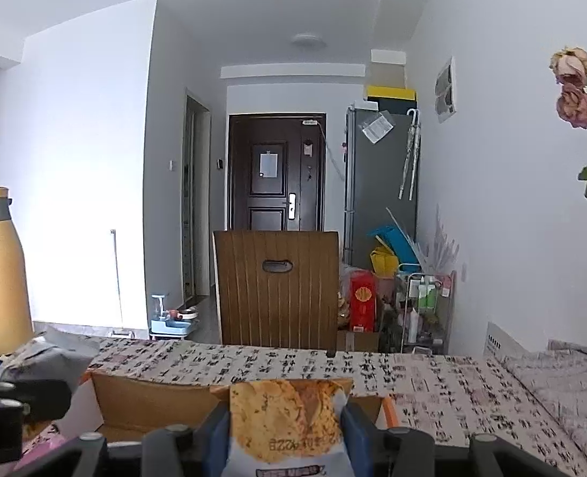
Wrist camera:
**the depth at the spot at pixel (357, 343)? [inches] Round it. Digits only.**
73

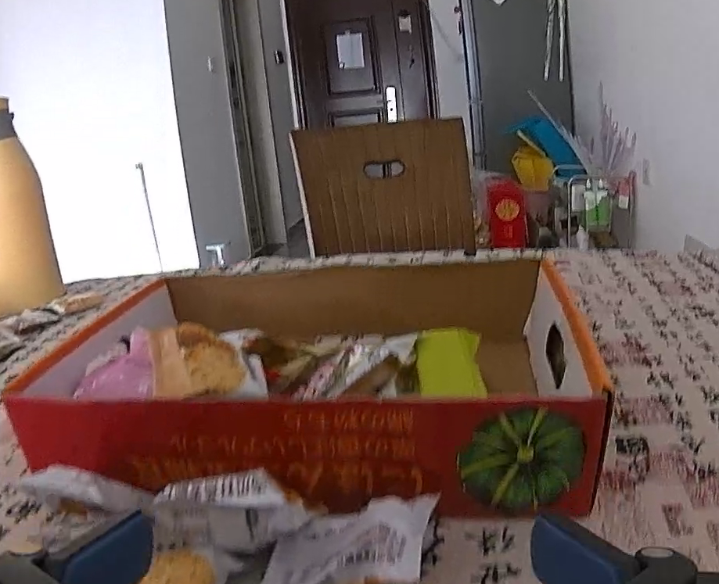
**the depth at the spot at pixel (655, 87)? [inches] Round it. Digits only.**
64

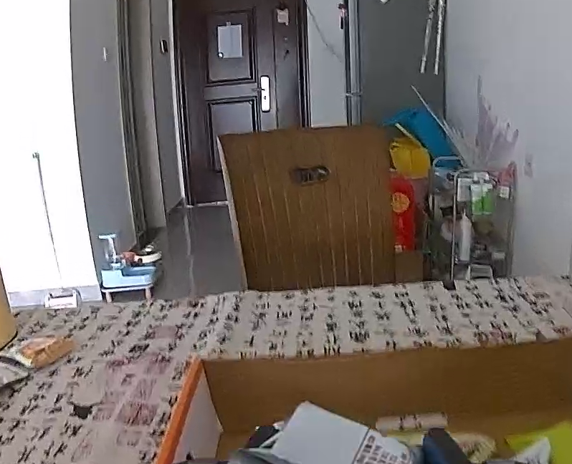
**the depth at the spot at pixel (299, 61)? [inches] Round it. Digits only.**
181

